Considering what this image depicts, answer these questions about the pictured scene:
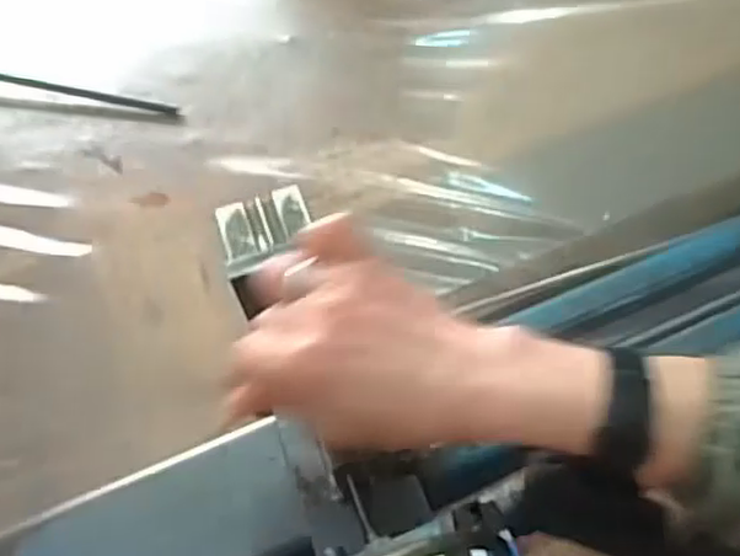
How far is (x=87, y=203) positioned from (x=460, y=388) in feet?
1.535

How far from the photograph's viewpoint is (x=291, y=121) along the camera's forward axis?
747mm

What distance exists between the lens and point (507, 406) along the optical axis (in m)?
0.343

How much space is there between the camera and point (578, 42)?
735mm

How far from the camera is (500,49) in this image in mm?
751

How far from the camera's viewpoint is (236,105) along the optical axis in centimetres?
76.4

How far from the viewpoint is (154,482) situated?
0.474m

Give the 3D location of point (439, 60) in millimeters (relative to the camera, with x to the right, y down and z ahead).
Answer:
(72, -213, 764)

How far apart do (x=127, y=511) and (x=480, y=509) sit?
0.644 ft

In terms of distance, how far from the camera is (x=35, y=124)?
0.770 metres

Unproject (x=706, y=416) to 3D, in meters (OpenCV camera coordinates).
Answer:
(0.144, 0.059, 0.323)

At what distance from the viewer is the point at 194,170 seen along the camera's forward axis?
2.328 feet

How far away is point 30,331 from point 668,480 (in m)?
0.509

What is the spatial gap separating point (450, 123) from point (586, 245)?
206 millimetres

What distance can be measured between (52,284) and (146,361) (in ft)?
0.394

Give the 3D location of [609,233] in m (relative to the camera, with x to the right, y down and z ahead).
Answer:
(0.191, -0.036, 0.604)

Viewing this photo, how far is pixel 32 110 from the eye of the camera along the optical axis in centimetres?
78.2
